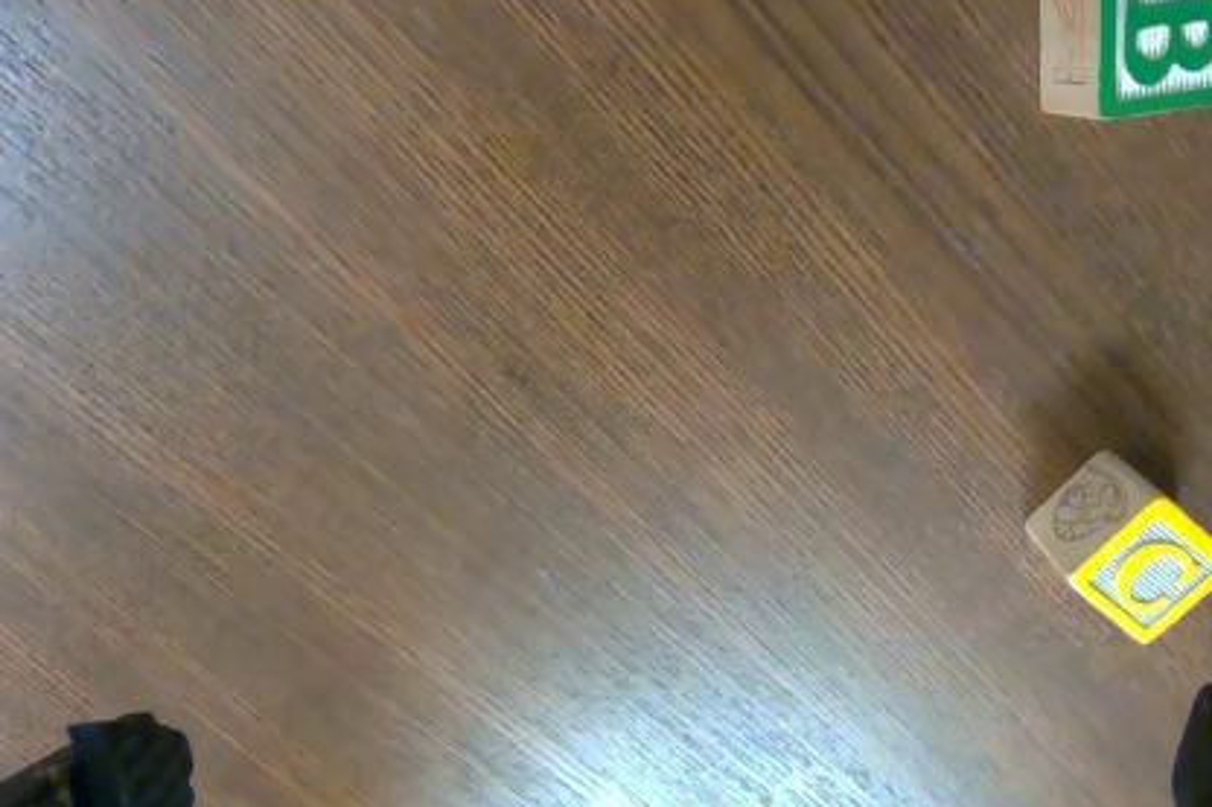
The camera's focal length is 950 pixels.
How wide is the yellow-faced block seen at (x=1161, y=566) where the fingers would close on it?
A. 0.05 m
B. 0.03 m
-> B
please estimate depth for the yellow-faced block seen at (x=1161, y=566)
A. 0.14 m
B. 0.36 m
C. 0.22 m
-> C
